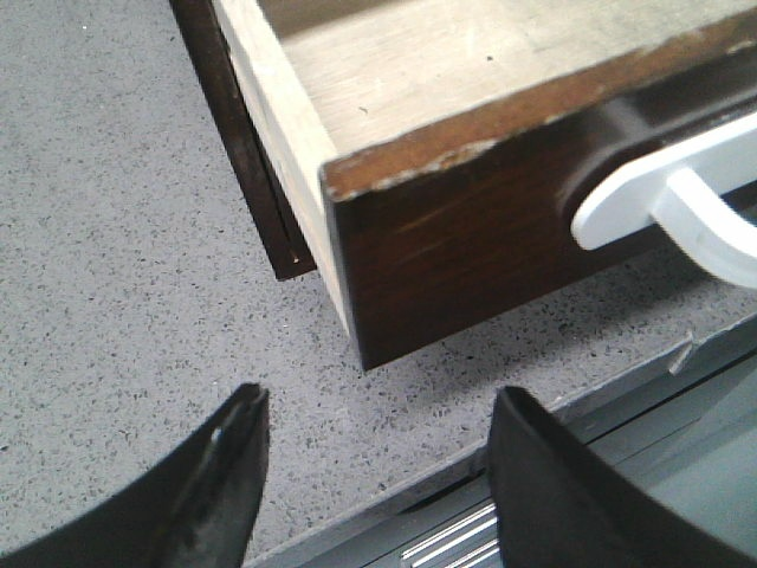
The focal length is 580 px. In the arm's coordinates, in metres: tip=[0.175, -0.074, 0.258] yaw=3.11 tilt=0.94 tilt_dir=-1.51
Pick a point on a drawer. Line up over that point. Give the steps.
Drawer: at (461, 226)
Where the gripper would land: (406, 540)
Error right in the picture ≈ 0.018 m
Error up in the picture ≈ 0.036 m
Picture right, in the arm's axes = (cos(yaw), sin(yaw)) = (cos(3.11), sin(3.11)) = (-1.000, 0.032)
Picture up, in the arm's axes = (-sin(yaw), cos(yaw)) = (-0.032, -1.000)
Move = error right · picture right + error up · picture up = 0.018 · (-1.000, 0.032) + 0.036 · (-0.032, -1.000) = (-0.019, -0.035) m
Goal = tip + move = (0.175, -0.074) + (-0.019, -0.035) = (0.156, -0.109) m
Distance to move = √((-0.019)² + (-0.035)²) = 0.040 m
Lined up before the move (within 0.02 m)? 0.040 ≥ 0.02, so no
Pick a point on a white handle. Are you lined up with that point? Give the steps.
White handle: at (675, 202)
Where the gripper would land: (406, 540)
Error right in the picture ≈ 0.067 m
Error up in the picture ≈ 0.049 m
Picture right, in the arm's axes = (cos(yaw), sin(yaw)) = (cos(3.11), sin(3.11)) = (-1.000, 0.032)
Picture up, in the arm's axes = (-sin(yaw), cos(yaw)) = (-0.032, -1.000)
Move = error right · picture right + error up · picture up = 0.067 · (-1.000, 0.032) + 0.049 · (-0.032, -1.000) = (-0.069, -0.047) m
Goal = tip + move = (0.175, -0.074) + (-0.069, -0.047) = (0.106, -0.121) m
Distance to move = √((-0.069)² + (-0.047)²) = 0.083 m
Lined up (within 0.02 m)? 0.083 ≥ 0.02, so no
